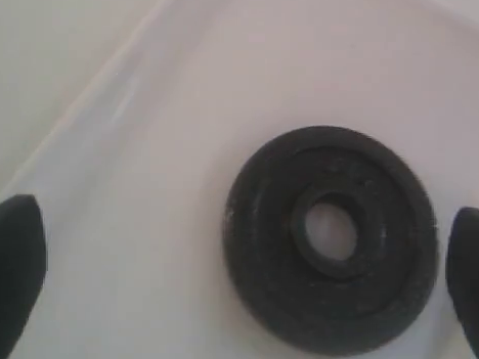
Can you tell whether the black plate at x=388, y=242 is broader than 4 cm? Yes or no? -> Yes.
Depth estimate for the black plate at x=388, y=242, please. In cm, please. -> 21.0
